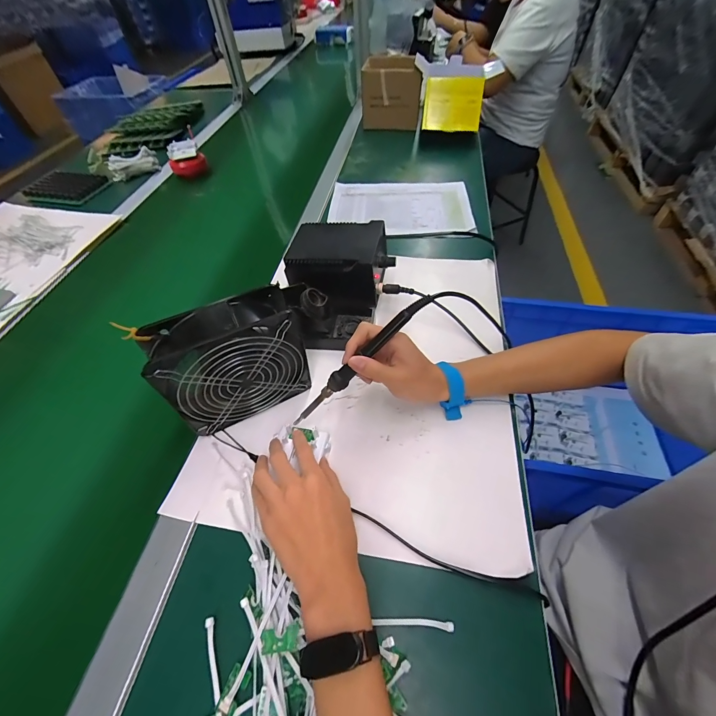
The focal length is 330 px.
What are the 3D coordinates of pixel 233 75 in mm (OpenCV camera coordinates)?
(-410, -933, 1088)

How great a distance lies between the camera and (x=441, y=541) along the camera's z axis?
1.054ft

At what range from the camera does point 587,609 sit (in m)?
0.362

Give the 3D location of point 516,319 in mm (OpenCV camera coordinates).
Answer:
(377, -91, 773)

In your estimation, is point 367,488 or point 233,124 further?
point 233,124

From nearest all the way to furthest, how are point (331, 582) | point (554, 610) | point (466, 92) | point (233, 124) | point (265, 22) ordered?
point (331, 582) < point (554, 610) < point (466, 92) < point (233, 124) < point (265, 22)

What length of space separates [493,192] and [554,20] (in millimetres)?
694

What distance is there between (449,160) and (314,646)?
1015 millimetres

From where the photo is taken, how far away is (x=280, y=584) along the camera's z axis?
30.3cm

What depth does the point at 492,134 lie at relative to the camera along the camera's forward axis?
1.243m

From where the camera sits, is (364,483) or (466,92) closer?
(364,483)

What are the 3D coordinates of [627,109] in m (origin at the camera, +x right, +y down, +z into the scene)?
(1.423, -1.309, 1.729)

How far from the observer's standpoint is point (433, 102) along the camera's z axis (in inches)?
31.67

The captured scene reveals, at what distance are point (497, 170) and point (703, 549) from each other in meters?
1.519

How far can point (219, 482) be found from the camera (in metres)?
0.368

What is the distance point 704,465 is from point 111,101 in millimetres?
2629

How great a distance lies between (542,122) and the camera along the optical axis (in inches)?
44.71

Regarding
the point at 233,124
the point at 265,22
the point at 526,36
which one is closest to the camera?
the point at 526,36

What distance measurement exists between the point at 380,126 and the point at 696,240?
1.344 m

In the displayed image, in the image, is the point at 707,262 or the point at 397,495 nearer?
the point at 397,495

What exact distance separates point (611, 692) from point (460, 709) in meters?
0.178

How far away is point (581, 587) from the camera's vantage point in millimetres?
378

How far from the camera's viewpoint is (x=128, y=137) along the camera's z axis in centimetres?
92.6
